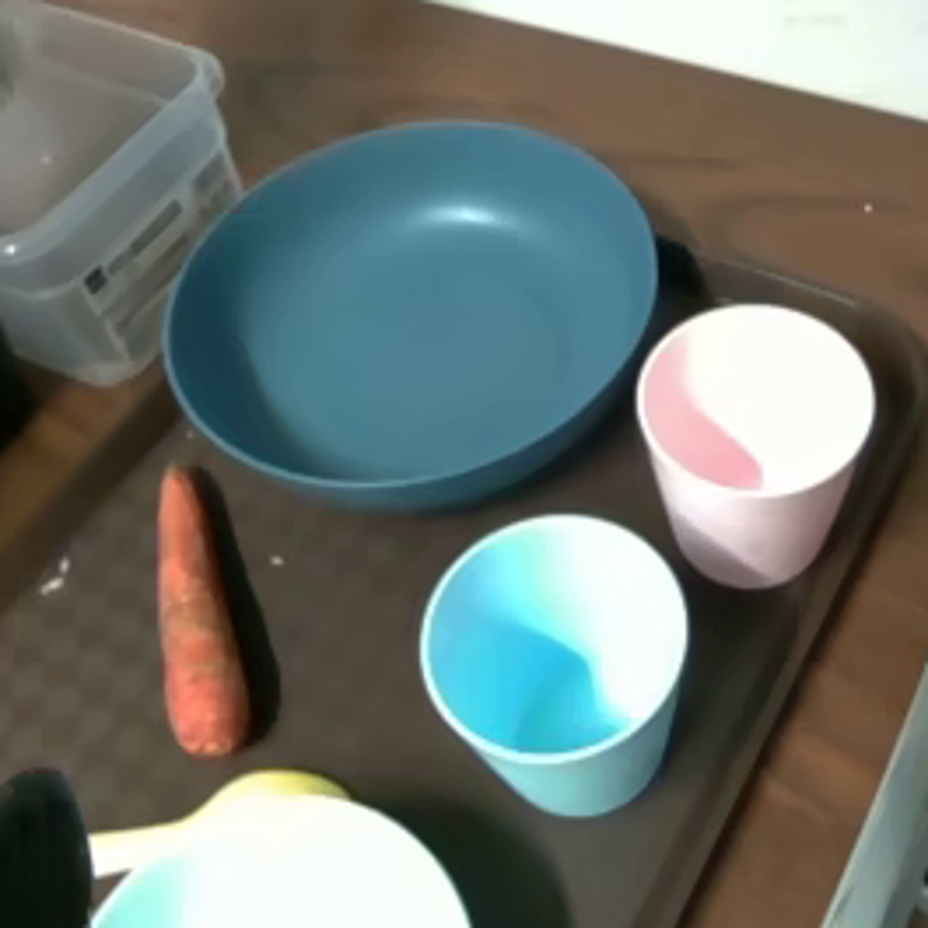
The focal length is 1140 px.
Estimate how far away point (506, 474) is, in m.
0.42
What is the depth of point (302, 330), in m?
0.51
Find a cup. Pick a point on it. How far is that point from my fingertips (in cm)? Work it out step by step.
Where the fingertips would meet: pixel (616, 863), depth ≈ 9.5 cm
Cup: pixel (758, 400), depth ≈ 39.8 cm
Forward = object depth − fingertip depth = 39.8 − 9.5 = 30.3 cm
Right of the fingertips ≈ 4.9 cm
Down from the fingertips ≈ -5.1 cm
Total distance = √(forward² + right² + down²) = √(30.3² + 4.9² + (-5.1)²) = 31.1 cm
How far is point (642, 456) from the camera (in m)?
0.46
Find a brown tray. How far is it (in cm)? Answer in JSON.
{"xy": [50, 698], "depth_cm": 41.7}
